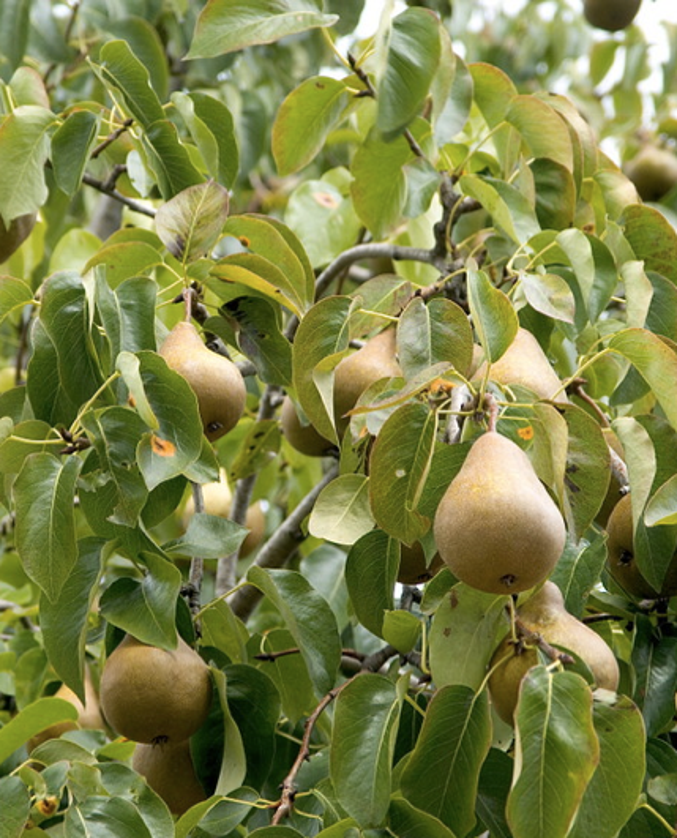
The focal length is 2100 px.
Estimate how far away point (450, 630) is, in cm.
124.6
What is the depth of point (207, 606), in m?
1.429
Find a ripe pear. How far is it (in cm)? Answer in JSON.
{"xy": [499, 520], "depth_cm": 114.4}
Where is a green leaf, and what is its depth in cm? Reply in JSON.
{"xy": [71, 616], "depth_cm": 136.2}
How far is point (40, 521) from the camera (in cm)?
126.5
